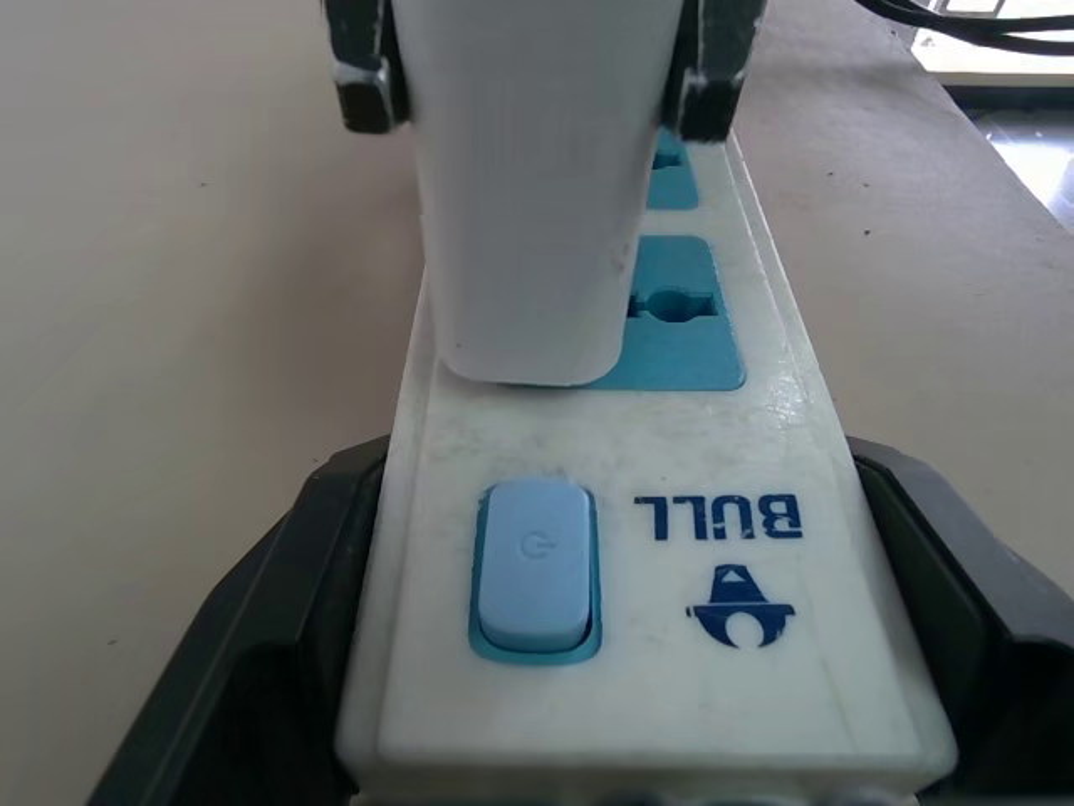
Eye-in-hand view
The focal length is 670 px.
Operator: Judging by the image, how wide do you think the pale blue switch is, in meters? A rough figure will do.
Robot: 0.01
Operator: Longest visible extent of the pale blue switch, in meters? A rough figure will do.
Robot: 0.02
Operator: Of the white charger and the blue socket, which sits deeper in the scene?
Robot: blue socket
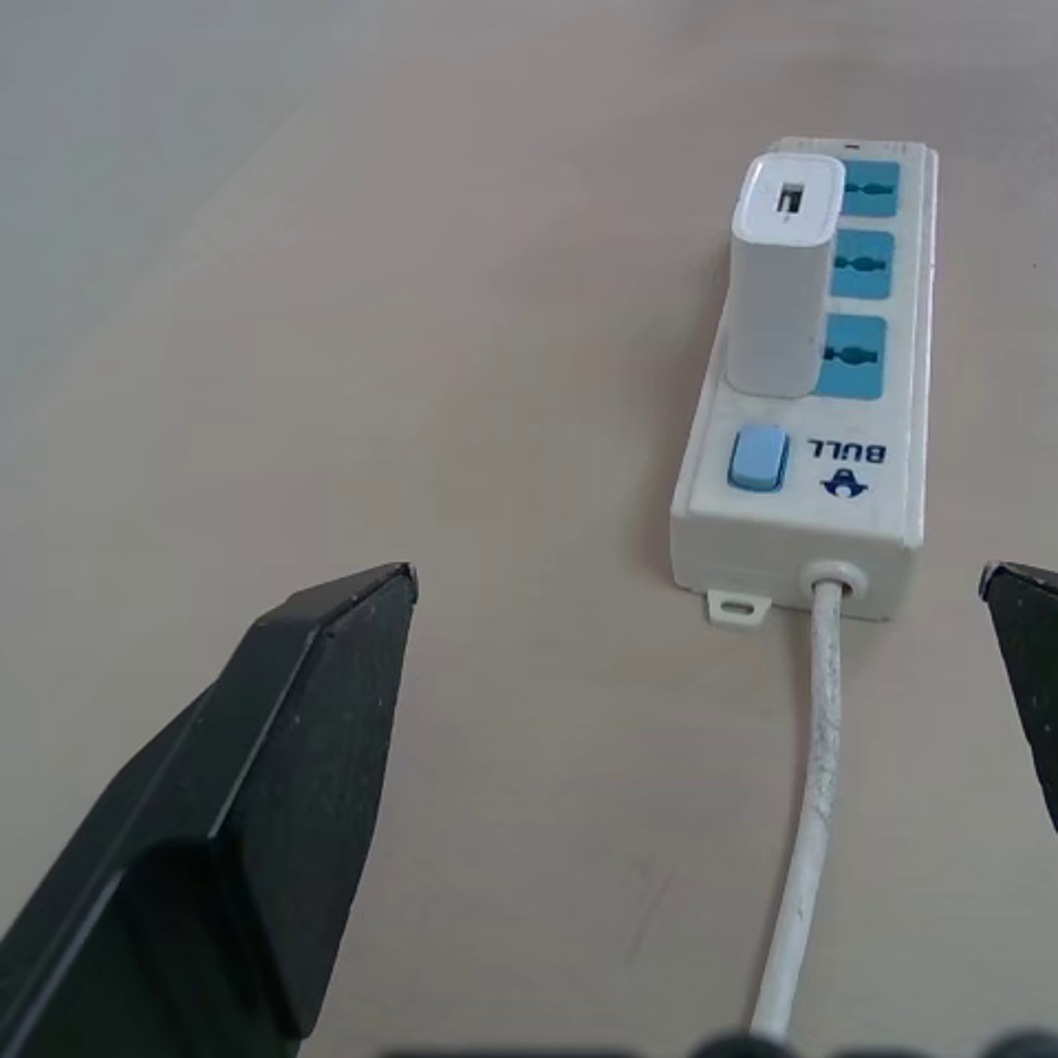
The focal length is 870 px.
Operator: Judging by the image, how wide do you think the white charger is, in meters? A rough figure will do.
Robot: 0.02
Operator: Longest visible extent of the white charger, in meters? A rough figure will do.
Robot: 0.06
